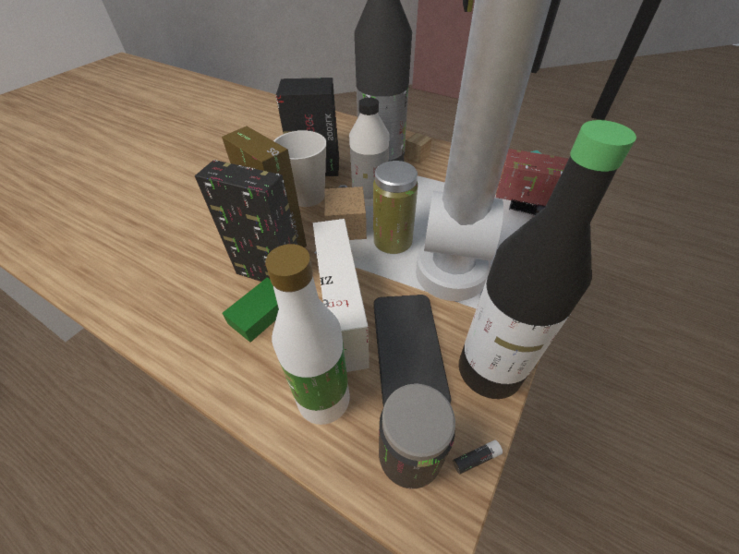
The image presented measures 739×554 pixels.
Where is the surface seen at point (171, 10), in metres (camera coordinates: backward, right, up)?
(-2.194, -1.173, 1.578)

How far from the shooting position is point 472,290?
49.9 centimetres

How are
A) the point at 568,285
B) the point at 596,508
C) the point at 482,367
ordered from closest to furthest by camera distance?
the point at 568,285 < the point at 482,367 < the point at 596,508

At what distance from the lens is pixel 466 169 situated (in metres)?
0.39

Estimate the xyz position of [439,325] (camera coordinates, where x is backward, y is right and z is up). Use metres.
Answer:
(-0.490, 0.092, -0.064)

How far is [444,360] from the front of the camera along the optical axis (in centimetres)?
45.6

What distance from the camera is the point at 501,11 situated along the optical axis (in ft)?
0.95

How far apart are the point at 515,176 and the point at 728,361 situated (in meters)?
1.31

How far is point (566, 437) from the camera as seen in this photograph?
1.15 m

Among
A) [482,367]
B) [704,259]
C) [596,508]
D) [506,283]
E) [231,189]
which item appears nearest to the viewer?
[506,283]

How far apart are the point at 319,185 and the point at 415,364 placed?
13.81 inches

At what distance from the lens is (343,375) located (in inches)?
14.20

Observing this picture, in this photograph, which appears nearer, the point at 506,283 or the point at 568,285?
the point at 568,285

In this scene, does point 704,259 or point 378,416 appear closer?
point 378,416

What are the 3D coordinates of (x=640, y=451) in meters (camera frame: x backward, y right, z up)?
(-1.115, 0.816, -0.527)

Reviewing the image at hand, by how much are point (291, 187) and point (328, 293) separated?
17.6 centimetres

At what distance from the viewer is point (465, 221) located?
17.06 inches

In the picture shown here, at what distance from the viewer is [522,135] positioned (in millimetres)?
2352

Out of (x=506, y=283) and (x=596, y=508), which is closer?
(x=506, y=283)

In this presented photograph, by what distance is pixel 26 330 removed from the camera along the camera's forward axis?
1.43 m

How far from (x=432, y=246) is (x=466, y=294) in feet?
0.29

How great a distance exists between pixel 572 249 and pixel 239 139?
1.345ft

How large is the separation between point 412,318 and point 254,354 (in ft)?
0.68
